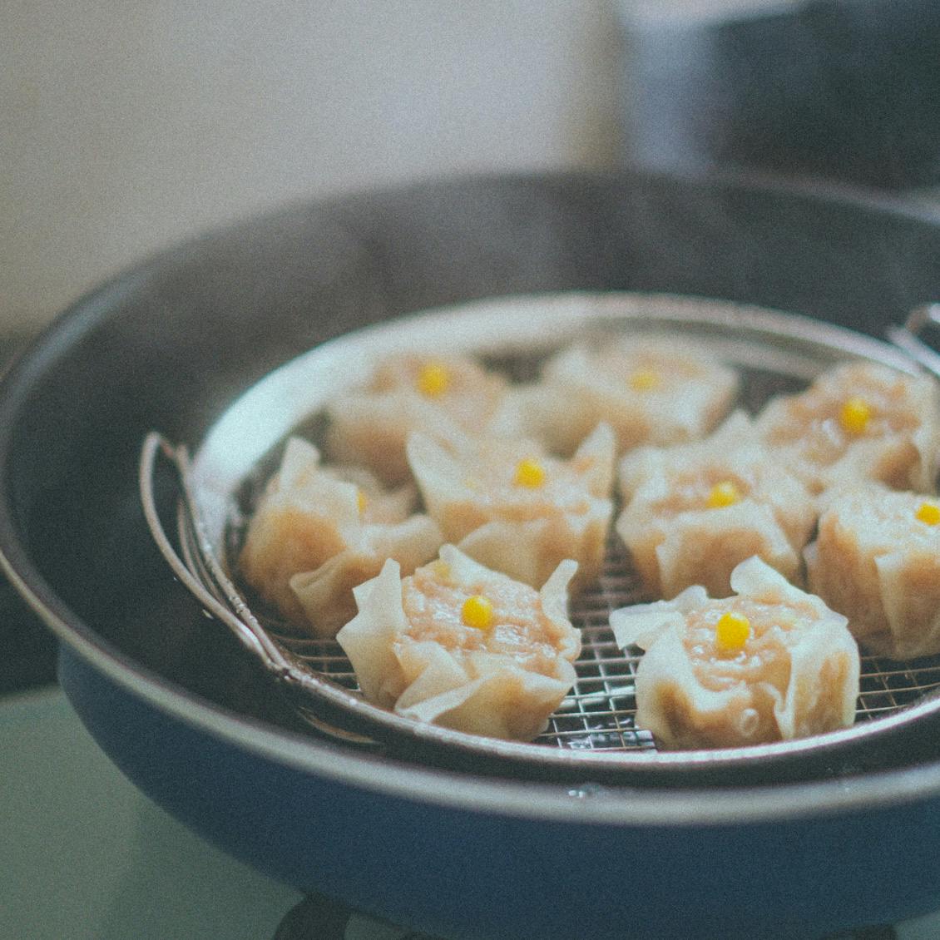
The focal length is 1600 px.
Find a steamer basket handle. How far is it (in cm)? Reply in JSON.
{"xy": [220, 584], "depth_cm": 31.8}
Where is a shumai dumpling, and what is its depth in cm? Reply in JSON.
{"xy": [742, 663], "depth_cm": 30.7}
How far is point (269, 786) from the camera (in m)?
0.259
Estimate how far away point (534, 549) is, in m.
0.346
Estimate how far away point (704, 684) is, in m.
0.303
